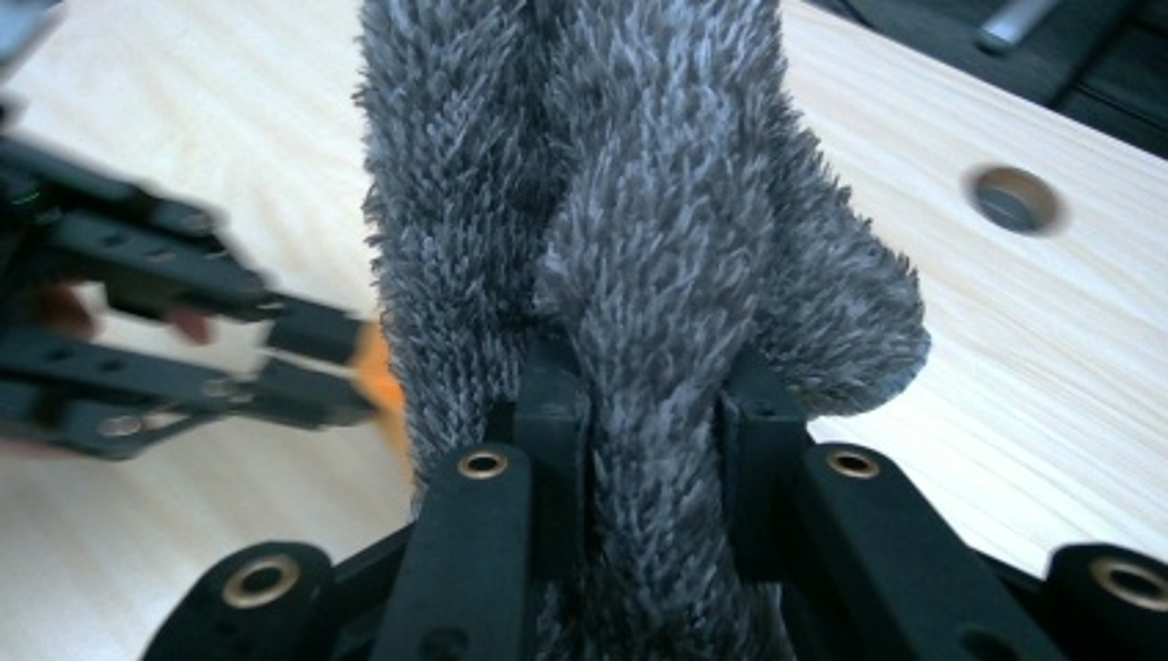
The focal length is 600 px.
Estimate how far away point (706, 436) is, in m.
0.077
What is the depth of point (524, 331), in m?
0.090
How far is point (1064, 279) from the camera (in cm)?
29.6
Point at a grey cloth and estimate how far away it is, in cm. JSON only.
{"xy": [621, 207], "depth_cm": 7.5}
